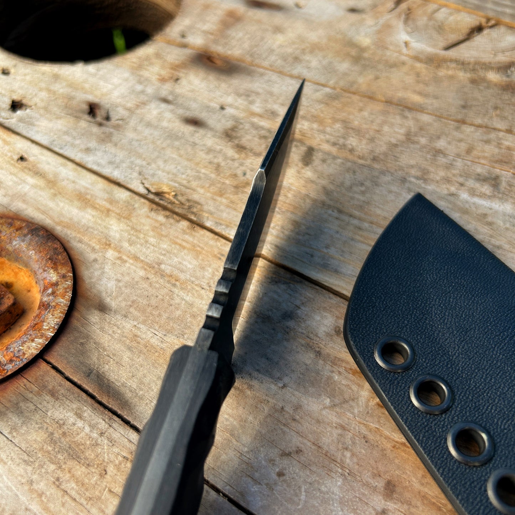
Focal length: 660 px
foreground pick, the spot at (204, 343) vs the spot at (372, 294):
spot at (204, 343)
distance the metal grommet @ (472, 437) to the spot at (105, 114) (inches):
5.1
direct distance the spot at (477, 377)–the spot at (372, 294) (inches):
1.1
